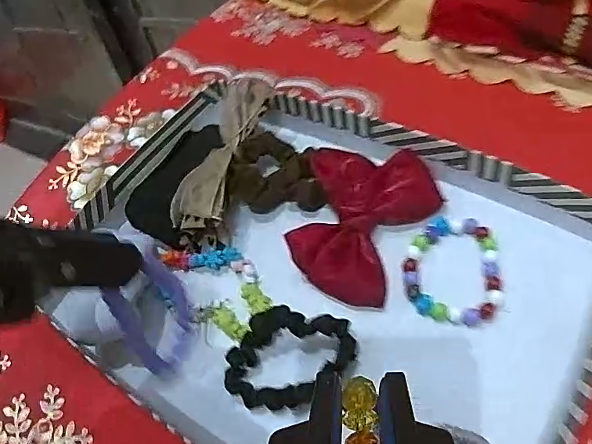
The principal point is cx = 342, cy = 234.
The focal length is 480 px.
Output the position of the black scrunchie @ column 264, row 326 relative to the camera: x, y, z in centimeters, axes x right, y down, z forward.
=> (-4.6, 3.3, 25.6)
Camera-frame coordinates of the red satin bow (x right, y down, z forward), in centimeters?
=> (1.2, -4.4, 29.9)
